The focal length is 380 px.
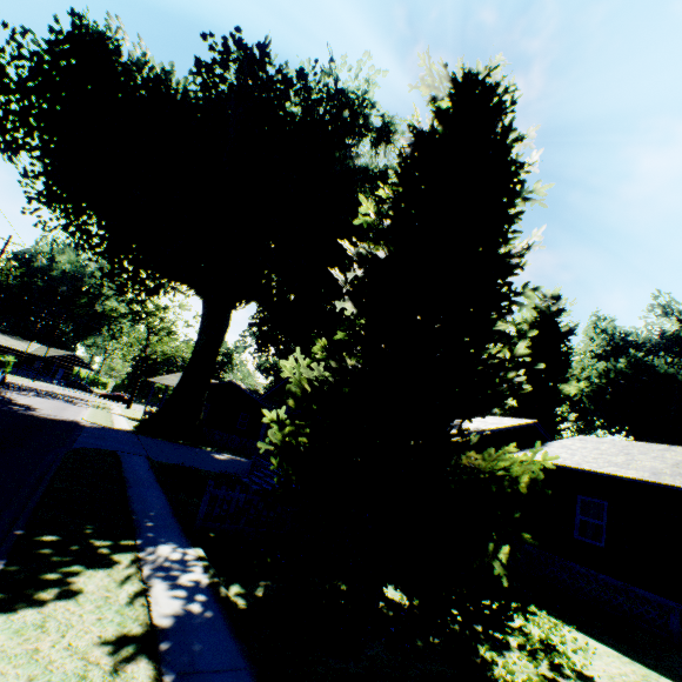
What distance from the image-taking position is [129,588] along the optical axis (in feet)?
18.8

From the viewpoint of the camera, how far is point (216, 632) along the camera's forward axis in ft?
17.2

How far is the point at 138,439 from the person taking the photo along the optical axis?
24.1 meters

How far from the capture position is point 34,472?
1081cm

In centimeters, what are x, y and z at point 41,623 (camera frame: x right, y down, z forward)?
(-359, 338, 438)

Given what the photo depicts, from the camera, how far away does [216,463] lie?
22.9 meters

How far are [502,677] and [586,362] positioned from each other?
169ft

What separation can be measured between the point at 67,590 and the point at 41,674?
1.77 meters

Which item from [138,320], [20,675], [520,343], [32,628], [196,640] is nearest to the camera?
[20,675]

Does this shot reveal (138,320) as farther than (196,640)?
Yes

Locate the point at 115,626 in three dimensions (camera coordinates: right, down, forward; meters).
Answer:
(-2.90, 3.66, 4.73)

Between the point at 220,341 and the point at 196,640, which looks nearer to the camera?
the point at 196,640

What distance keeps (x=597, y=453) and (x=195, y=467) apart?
62.0 ft

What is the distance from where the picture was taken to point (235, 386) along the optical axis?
41882mm

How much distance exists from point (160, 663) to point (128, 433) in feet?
82.4

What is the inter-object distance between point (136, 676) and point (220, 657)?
3.47ft

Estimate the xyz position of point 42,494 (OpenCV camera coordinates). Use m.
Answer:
(-7.13, 3.66, 8.78)

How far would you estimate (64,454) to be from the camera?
534 inches

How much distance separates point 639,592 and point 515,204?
13.2 meters

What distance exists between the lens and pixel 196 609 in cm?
567

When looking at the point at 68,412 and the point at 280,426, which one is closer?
the point at 280,426

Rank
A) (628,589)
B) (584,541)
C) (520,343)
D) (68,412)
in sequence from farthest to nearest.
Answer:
(68,412), (584,541), (628,589), (520,343)

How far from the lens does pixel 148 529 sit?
8.43 meters
